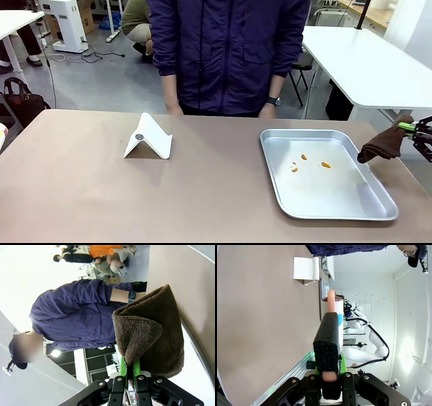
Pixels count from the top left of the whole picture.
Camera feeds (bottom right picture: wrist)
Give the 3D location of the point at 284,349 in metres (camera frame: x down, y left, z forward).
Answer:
(0.063, 0.148, 0.404)

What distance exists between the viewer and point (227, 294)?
0.169m

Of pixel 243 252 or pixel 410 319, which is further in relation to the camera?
pixel 410 319

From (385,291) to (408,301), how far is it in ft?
3.516

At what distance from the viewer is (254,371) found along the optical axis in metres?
0.250

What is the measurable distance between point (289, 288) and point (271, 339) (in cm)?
21.3

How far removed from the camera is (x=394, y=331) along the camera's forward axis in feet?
11.717

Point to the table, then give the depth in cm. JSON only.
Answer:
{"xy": [261, 322], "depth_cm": 28.2}

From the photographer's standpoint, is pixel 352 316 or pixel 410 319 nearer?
pixel 352 316

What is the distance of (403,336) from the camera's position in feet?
9.696

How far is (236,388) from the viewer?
184 millimetres

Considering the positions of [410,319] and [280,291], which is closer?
[280,291]

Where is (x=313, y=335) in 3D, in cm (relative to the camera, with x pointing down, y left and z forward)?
(1.9, 8.5, 72.9)

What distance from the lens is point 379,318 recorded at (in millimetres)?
3661

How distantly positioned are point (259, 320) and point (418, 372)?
2.983m

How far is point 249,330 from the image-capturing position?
239 millimetres

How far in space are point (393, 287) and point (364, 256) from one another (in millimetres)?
1540

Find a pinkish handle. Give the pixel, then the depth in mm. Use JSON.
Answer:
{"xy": [331, 302], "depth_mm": 155}

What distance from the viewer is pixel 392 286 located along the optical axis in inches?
132.42
